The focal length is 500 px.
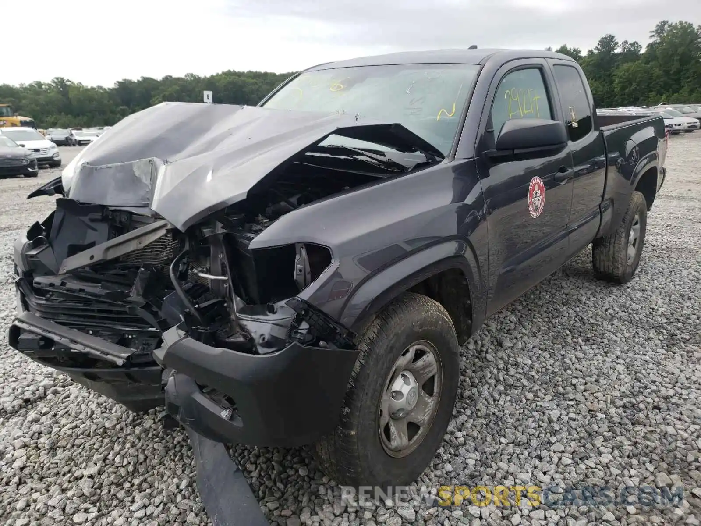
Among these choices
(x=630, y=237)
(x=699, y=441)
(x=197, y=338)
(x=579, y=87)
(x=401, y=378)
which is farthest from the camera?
(x=630, y=237)

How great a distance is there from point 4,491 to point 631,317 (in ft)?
13.8

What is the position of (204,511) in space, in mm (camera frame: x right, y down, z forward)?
(-618, 1053, 2111)

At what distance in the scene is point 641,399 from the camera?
9.38 feet

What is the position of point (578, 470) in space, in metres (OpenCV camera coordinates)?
(1.05, 0.96, 2.30)

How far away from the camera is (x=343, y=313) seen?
5.58 ft

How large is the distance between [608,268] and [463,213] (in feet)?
9.21

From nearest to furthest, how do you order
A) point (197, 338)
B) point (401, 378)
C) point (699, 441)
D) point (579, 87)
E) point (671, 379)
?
1. point (197, 338)
2. point (401, 378)
3. point (699, 441)
4. point (671, 379)
5. point (579, 87)

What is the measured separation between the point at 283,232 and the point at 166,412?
991 millimetres

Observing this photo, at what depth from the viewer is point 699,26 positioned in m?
55.3

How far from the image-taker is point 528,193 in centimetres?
272

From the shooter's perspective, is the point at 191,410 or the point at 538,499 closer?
the point at 191,410

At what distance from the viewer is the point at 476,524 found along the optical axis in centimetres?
202

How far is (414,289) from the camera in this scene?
7.49 ft

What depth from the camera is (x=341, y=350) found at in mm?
1687

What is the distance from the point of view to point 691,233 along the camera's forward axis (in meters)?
6.46

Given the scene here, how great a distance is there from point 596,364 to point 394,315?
77.7 inches

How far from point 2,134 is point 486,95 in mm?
18290

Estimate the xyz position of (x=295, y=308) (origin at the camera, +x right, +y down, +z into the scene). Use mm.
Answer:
(-179, 149, 1636)

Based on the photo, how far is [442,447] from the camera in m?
2.48

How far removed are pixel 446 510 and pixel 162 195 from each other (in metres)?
1.75

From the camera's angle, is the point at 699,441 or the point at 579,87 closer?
the point at 699,441

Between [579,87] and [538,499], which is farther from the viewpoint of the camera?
[579,87]
